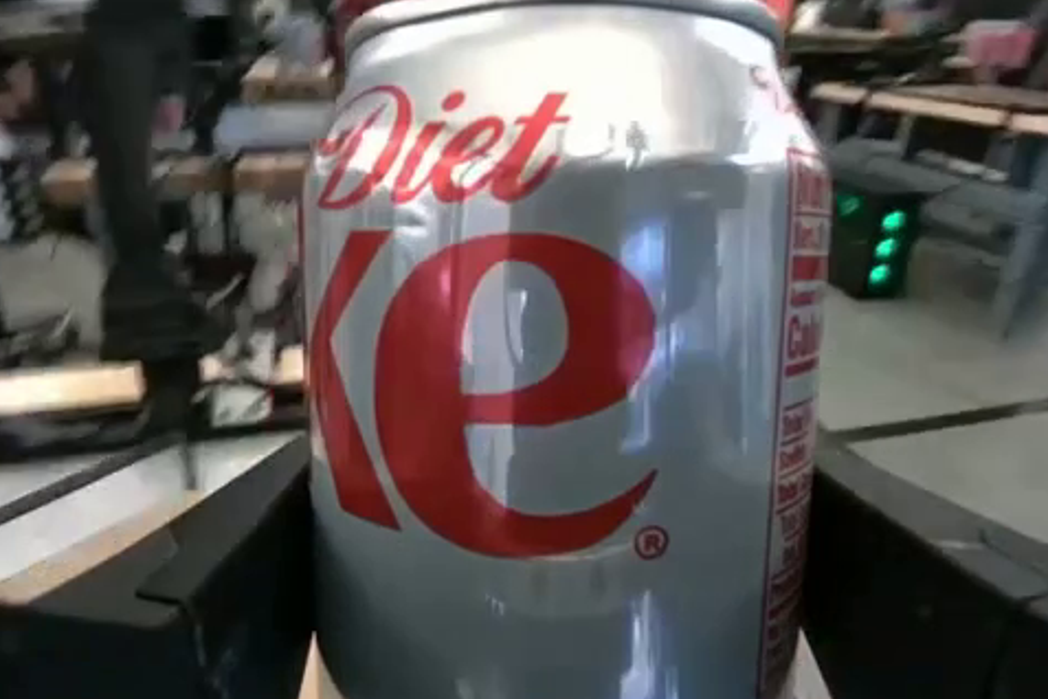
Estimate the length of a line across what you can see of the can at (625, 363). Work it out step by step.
Real size ≈ 5.7 cm
Opposite edges: (308, 363), (816, 363)
Size in pixels = 816 − 308 = 508 px
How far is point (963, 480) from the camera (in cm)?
216.2
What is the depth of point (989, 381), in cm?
272.7
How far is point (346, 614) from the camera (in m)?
0.08
